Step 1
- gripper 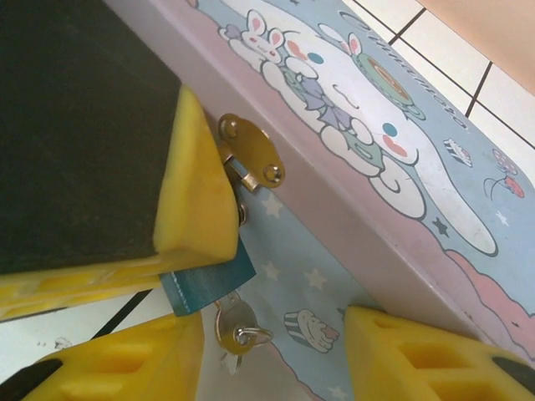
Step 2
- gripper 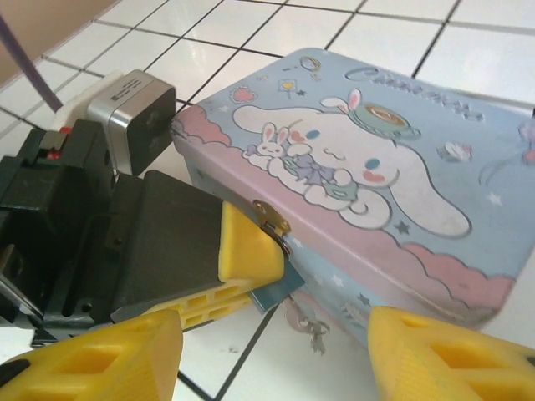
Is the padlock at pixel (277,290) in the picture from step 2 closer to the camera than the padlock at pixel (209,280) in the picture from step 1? No
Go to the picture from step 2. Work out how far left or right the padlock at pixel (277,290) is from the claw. 0.003 meters to the right
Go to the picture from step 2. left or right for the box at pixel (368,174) Right
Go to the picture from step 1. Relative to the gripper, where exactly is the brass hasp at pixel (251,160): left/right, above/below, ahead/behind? 0.006 meters to the left, then 0.044 meters up, then 0.013 meters forward
